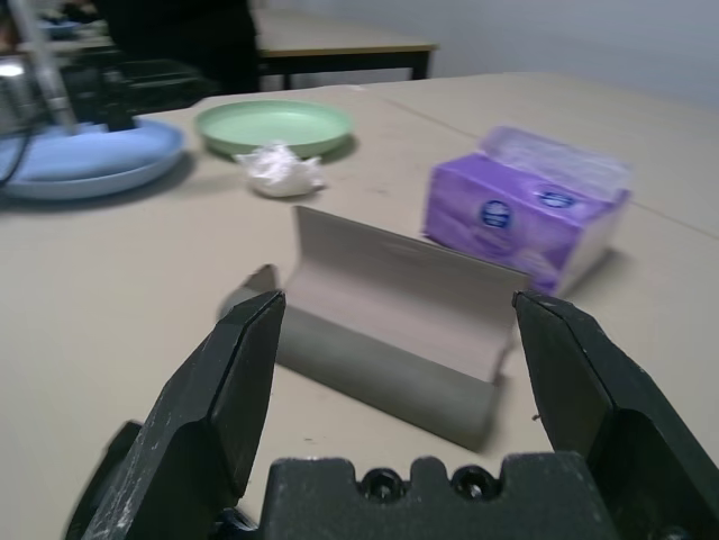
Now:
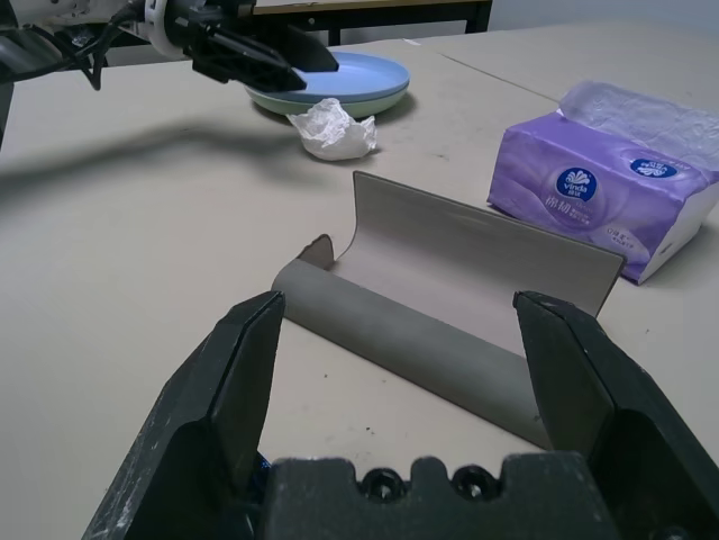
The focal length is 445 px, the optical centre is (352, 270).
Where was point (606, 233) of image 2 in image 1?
[523, 257]
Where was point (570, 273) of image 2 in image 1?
[488, 292]
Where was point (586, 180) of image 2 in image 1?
[504, 211]
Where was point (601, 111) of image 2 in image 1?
[515, 152]
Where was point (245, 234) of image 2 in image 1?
[193, 266]
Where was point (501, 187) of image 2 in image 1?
[433, 218]
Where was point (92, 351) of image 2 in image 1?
[36, 381]
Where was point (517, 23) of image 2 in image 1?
[456, 71]
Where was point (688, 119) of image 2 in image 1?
[583, 159]
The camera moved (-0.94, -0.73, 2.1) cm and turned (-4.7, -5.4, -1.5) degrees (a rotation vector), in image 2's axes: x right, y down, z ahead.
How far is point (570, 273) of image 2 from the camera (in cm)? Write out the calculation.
Match in image 1: (488, 292)
Lens distortion: small
Corrected for the turn = (488, 292) rotated by (4.7, 5.4, 1.5) degrees = (535, 260)
Parallax in x = 535 - 570 = -35 px
Pixels from centre = 535 - 352 = 183 px
Depth = (focal length * move right - pixels from centre * move ahead) / parallax = (445 * (-0.94) - 183 * 2.1) / (-35) = (-418.3 - 384.3) / (-35) = -802.6 / (-35) = 22.9 cm
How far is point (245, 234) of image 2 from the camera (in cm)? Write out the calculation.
Match in image 1: (193, 266)
Lens distortion: small
Corrected for the turn = (193, 266) rotated by (4.7, 5.4, 1.5) degrees = (239, 226)
Parallax in y = 226 - 234 = -8 px, too small to triangulate
Depth by eye: about 31.0 cm
